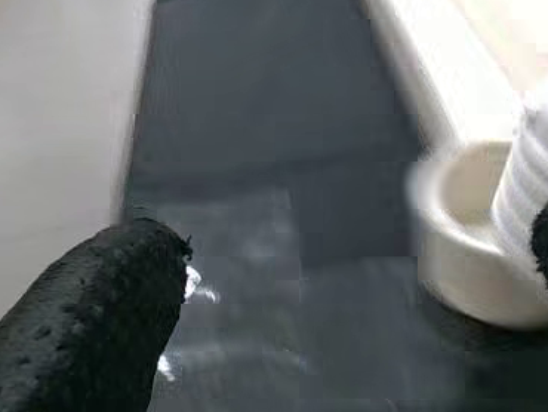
Estimate the camera's range to the spot at pixel (x=317, y=303). Give it in cm.
Answer: Approximately 22.6 centimeters.
What's the distance to the spot at pixel (x=329, y=386) from the camera position (cm)?
Answer: Approximately 20.1 centimeters.
Distance of the spot at pixel (x=265, y=408) from the lens (cm)?
Answer: Approximately 19.9 centimeters.
